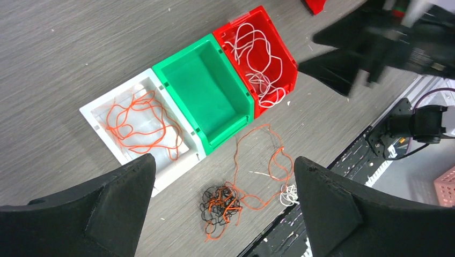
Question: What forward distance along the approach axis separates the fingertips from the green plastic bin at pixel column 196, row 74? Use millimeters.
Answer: 300 millimeters.

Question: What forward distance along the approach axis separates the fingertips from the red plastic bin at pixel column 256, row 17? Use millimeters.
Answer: 365 millimeters.

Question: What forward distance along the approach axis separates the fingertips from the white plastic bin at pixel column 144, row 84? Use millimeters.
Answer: 217 millimeters.

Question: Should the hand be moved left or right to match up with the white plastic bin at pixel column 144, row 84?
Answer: Left.

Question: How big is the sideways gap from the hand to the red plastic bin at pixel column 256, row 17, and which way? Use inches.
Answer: Right: 2.3 inches.

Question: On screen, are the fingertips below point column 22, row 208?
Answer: No.

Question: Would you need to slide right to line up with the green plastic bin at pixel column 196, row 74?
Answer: No.

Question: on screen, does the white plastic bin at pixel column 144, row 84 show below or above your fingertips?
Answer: Above.

